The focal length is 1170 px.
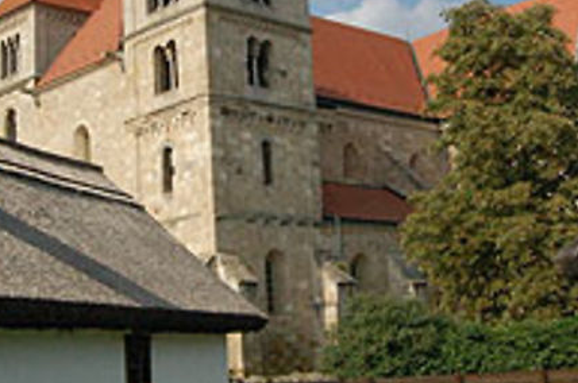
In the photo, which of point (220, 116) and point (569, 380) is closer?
point (569, 380)

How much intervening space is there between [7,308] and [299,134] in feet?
86.0

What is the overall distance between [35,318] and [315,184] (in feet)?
84.0

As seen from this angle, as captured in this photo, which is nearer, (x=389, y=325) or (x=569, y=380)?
(x=569, y=380)

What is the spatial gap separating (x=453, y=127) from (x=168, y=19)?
1218 cm

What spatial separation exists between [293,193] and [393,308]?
10597 mm

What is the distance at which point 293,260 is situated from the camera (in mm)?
38224

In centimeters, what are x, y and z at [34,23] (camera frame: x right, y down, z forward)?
(-1027, -677, 4662)

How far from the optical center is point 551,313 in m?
28.2

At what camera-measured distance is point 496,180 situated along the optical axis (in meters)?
30.0

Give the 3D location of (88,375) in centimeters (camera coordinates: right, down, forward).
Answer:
(-286, 262, 1684)

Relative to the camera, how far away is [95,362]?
1703cm

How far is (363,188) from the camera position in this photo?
43.8 m

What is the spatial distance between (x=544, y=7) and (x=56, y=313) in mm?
21723

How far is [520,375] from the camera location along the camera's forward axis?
23.8m

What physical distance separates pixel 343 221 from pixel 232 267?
5741 millimetres

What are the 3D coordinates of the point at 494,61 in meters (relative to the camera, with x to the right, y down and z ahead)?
(5.61, -3.55, 31.75)

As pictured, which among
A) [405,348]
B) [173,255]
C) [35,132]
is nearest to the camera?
[173,255]

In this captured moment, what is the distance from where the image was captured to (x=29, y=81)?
151 ft

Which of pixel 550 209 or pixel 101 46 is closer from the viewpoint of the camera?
pixel 550 209

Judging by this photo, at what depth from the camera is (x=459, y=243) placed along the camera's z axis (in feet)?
98.3

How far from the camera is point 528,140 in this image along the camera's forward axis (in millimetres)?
29263

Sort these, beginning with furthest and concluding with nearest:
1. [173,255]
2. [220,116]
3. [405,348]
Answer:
[220,116]
[405,348]
[173,255]
